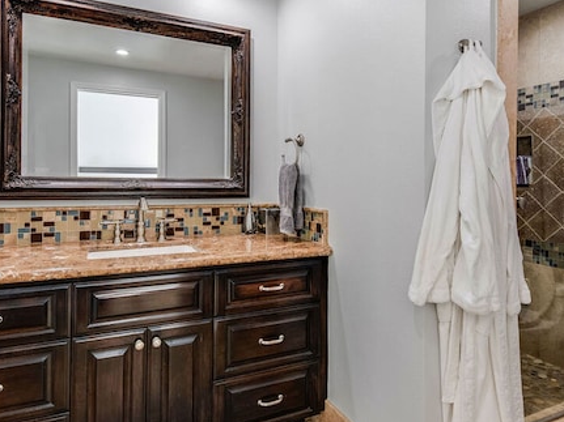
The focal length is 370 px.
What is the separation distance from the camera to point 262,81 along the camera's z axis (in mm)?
2371

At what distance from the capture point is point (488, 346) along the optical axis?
1.32m

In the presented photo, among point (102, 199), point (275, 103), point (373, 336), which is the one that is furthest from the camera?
point (275, 103)

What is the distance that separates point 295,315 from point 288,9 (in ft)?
5.97

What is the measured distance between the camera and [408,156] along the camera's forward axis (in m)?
1.41

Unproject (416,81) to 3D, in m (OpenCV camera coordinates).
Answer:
(0.49, -0.48, 1.36)

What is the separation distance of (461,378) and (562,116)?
1.66m

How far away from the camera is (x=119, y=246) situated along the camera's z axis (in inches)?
76.2

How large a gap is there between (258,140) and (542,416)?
2.01m

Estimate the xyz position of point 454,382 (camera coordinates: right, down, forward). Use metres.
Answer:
(0.60, 0.60, 1.35)

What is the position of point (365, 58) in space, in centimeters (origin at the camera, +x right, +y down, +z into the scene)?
(37, -68, 162)

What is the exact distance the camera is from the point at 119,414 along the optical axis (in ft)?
4.89

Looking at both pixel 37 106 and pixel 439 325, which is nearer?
pixel 439 325

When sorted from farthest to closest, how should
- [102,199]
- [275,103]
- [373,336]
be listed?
[275,103]
[102,199]
[373,336]

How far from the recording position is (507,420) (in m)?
1.31

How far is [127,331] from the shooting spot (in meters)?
1.48

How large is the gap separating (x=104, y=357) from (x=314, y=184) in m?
1.27

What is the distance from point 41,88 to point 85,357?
1.36 meters

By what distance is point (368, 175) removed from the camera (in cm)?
162

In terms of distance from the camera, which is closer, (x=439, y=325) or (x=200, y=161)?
(x=439, y=325)

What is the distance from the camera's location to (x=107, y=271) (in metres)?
1.40

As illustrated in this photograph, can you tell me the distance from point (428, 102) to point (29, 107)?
188 cm
